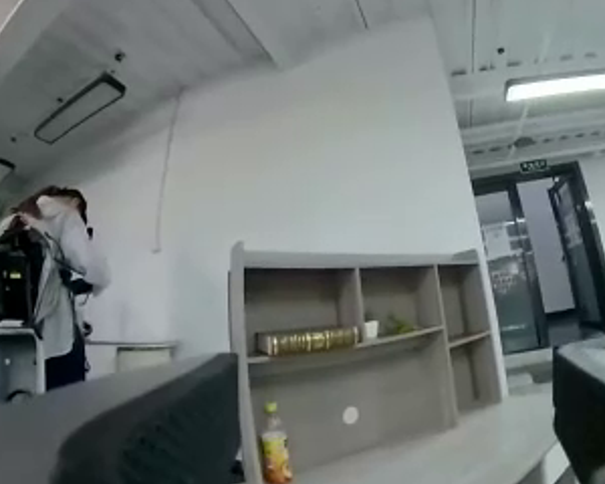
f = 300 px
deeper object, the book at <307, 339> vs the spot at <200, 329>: the spot at <200, 329>
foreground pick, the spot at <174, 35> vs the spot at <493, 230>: the spot at <174, 35>
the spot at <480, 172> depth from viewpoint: 3.37 metres
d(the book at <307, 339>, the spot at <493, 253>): 3.58 metres
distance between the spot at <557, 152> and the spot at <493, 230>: 1.34 metres
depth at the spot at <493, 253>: 3.36 metres
